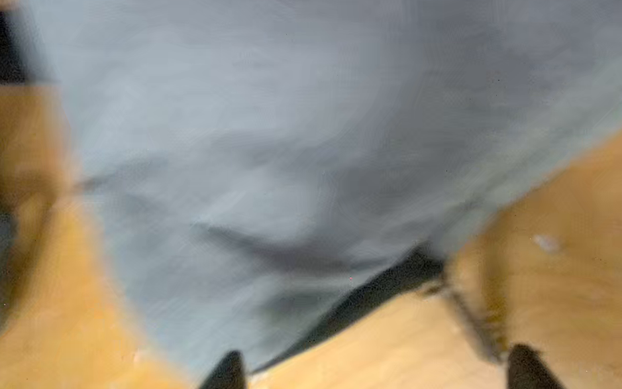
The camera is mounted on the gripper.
* **larger camera distance the spot at pixel <210, 360> or the spot at pixel <566, 279>:** the spot at pixel <210, 360>
* **point-to-point distance the spot at pixel <491, 319>–the spot at pixel <210, 360>:** 3.3 in
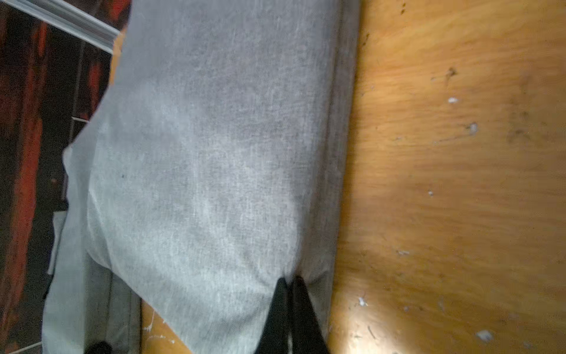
* **larger camera distance the spot at pixel <145, 282> or the spot at pixel <468, 264>:** the spot at pixel <145, 282>
* **point-to-point distance the spot at pixel <468, 264>–the spot at pixel <281, 197>:** 3.2 in
